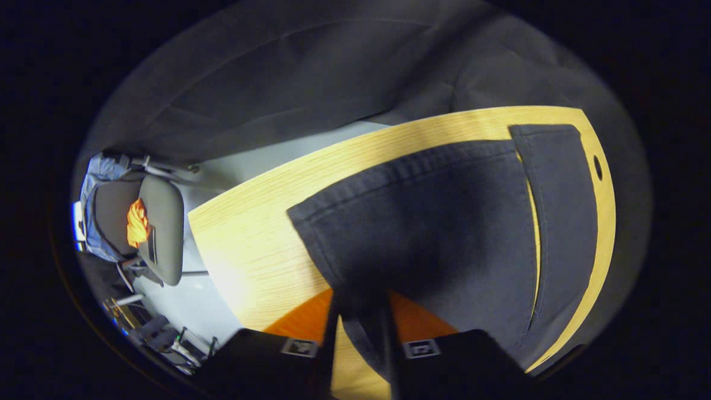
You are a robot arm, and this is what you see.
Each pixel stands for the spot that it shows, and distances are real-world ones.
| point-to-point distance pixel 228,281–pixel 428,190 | 20.7 centimetres |
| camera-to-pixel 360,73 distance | 44.9 centimetres |
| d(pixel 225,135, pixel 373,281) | 85.7 centimetres |
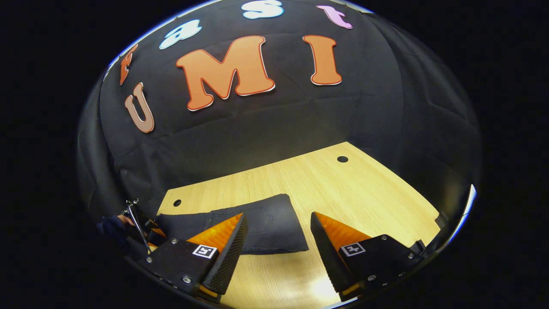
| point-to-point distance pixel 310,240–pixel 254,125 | 52.5 centimetres |
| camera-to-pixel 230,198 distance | 53.7 centimetres |
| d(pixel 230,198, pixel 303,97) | 57.5 centimetres |
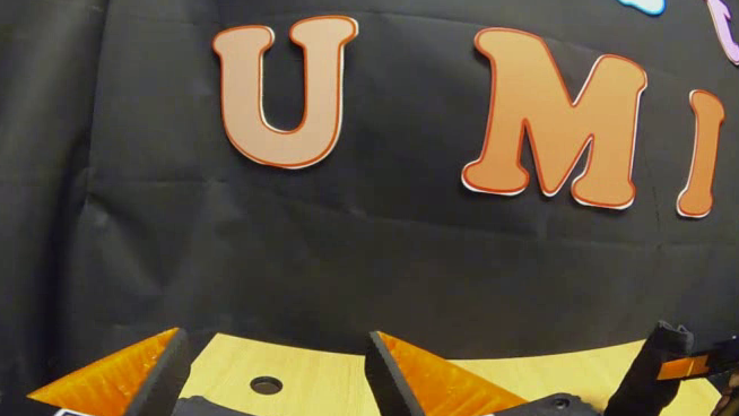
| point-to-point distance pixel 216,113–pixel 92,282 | 53.5 centimetres |
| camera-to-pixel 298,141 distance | 68.0 centimetres |
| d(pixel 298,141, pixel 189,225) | 33.2 centimetres |
